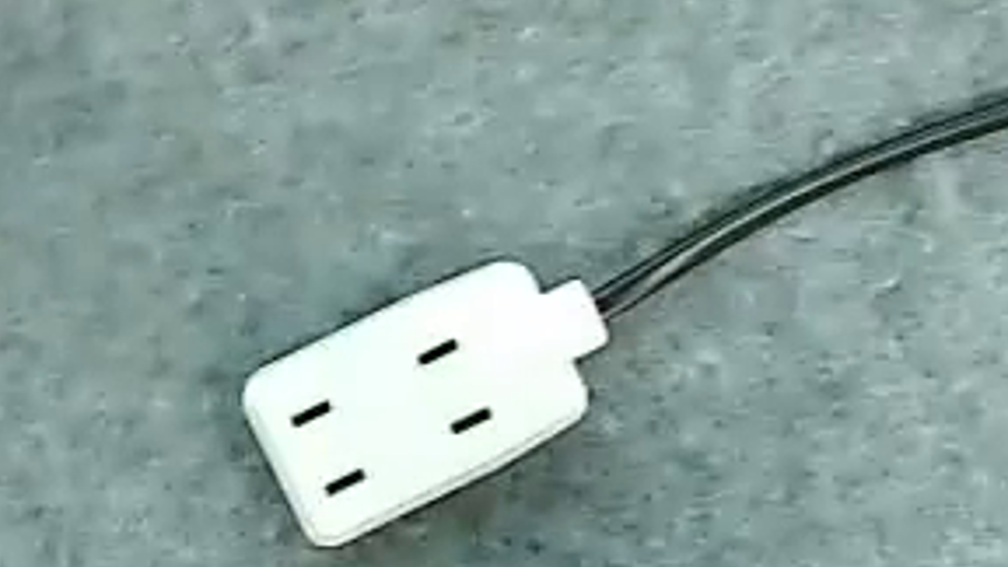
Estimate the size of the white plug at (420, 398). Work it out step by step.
True size ≈ 5.5 cm
Edge pixels: (275, 469), (596, 313)
Size in pixels = √((596 - 275)² + (469 - 313)²) = 357 px
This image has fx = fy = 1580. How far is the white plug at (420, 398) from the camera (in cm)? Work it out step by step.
Distance = focal length × true size / size in pixels = 1580 × 5.5 / 357 = 24.3 cm
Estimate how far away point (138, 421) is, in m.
0.267
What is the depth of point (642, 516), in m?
0.260
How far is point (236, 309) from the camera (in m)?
0.264
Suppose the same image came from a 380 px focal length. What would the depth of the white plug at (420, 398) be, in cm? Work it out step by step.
Distance = focal length × true size / size in pixels = 380 × 5.5 / 357 = 5.9 cm
